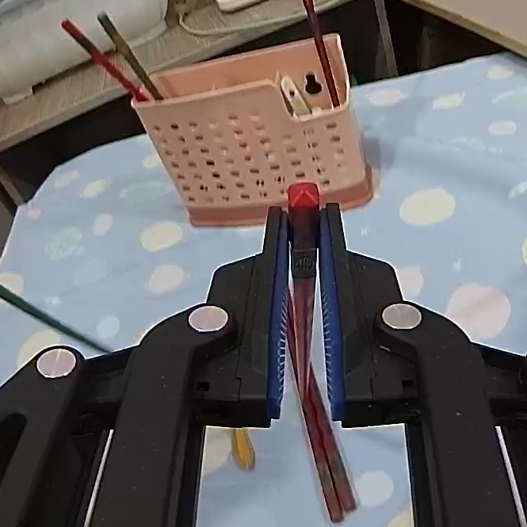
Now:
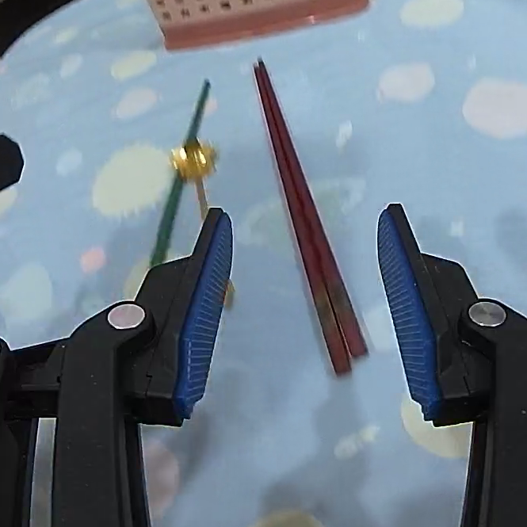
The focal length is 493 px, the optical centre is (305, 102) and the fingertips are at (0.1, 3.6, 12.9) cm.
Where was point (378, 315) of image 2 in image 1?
[364, 480]
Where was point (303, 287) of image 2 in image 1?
[309, 457]
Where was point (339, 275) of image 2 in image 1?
[337, 450]
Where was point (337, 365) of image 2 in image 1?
[333, 515]
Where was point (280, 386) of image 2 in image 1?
out of view
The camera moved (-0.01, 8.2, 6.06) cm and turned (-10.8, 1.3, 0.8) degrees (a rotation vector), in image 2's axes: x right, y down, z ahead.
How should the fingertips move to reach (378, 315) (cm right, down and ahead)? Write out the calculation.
Match in image 1: (364, 480)
Lens distortion: too large to triangulate
Depth ~ 20.5 cm
Right of the camera ~ 3.3 cm
Down from the camera ~ 9.6 cm
From the fingertips = (right, down, depth) - fingertips = (3.3, 9.6, 20.5) - (0.1, 3.6, 12.9) = (3.2, 6.0, 7.6) cm
Is that point where the fingertips would close? no
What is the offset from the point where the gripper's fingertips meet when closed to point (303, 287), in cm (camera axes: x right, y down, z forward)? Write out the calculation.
Match in image 1: (309, 457)
Lens distortion: too large to triangulate
Depth ~ 22.6 cm
Right of the camera ~ -0.1 cm
Down from the camera ~ 8.9 cm
From the fingertips = (right, down, depth) - fingertips = (-0.1, 8.9, 22.6) - (0.1, 3.6, 12.9) = (-0.2, 5.3, 9.7) cm
Is that point where the fingertips would close? no
